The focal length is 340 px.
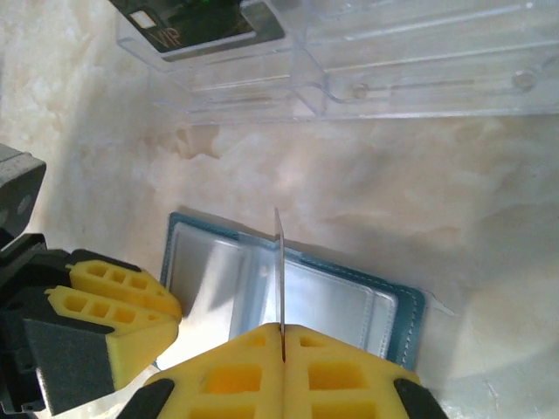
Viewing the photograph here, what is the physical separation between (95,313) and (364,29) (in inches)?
7.31

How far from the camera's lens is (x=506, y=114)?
0.407 feet

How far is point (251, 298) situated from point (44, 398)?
109 mm

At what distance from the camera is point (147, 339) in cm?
16.9

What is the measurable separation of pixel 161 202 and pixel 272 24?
0.468ft

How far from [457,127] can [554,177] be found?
1.45 inches

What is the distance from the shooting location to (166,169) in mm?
235

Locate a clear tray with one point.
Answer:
(393, 78)

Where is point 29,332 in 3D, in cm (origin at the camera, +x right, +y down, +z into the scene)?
(-10.8, 5.1, 14.6)

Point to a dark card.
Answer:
(279,262)

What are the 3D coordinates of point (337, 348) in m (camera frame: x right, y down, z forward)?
(0.013, 0.030, 0.076)

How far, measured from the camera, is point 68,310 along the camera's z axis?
157 mm

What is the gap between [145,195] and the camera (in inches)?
9.73

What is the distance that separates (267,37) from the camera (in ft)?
0.488

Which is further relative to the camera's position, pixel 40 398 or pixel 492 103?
pixel 40 398

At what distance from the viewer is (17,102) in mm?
397

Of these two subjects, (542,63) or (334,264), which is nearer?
(542,63)

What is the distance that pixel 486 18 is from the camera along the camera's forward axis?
129 mm

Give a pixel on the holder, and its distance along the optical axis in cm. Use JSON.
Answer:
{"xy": [402, 322], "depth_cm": 13.9}
